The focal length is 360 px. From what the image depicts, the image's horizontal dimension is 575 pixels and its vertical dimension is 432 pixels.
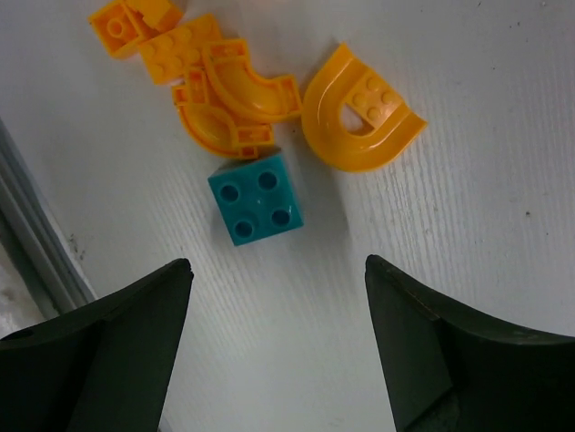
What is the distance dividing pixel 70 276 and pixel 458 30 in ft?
0.691

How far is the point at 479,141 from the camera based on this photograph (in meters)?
0.155

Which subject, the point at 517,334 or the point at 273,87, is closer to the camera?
the point at 517,334

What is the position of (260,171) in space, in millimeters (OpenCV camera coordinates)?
(-10, -17, 141)

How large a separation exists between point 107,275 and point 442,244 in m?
0.166

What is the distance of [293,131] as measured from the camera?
156 millimetres

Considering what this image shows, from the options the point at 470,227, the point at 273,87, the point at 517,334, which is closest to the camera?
the point at 517,334

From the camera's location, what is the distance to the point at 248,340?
0.192 metres

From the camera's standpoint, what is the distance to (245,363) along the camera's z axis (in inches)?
7.74

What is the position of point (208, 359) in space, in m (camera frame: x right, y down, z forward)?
(-0.043, 0.079, 0.196)

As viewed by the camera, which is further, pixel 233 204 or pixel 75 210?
pixel 75 210

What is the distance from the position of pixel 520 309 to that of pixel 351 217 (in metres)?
0.102

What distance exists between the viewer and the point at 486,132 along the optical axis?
15.4cm

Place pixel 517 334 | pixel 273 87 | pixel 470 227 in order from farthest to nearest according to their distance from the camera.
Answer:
pixel 470 227
pixel 273 87
pixel 517 334

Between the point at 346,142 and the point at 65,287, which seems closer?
the point at 346,142

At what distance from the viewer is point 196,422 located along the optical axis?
0.212 meters

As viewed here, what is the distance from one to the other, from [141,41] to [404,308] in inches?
5.24

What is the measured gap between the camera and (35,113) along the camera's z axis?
6.16 inches

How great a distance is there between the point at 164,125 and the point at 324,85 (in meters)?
0.071

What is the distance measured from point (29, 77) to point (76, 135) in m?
0.029

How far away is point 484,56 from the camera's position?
0.144 meters

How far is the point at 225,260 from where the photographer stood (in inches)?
6.96

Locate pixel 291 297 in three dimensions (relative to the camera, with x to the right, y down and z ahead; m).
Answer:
(0.002, 0.041, 0.182)
